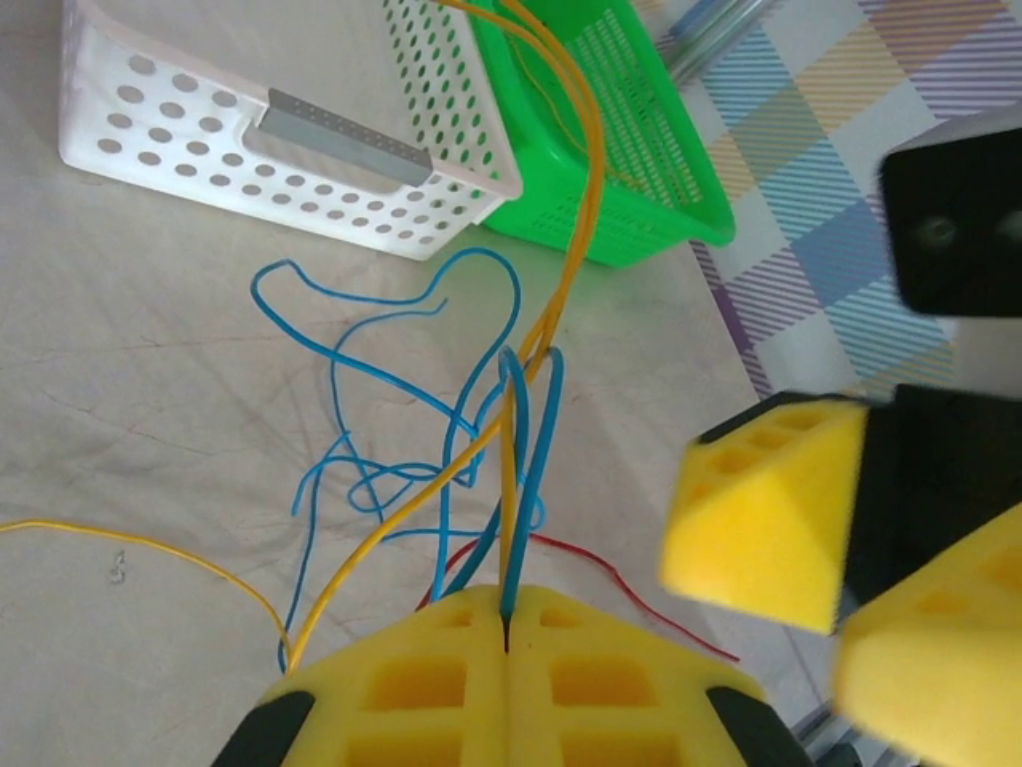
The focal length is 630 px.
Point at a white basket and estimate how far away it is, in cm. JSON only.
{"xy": [165, 80], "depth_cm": 22.8}
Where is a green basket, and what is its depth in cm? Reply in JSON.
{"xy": [650, 200], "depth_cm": 42.1}
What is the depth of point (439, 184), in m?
0.32
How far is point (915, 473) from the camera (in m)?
0.15
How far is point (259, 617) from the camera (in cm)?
23.6
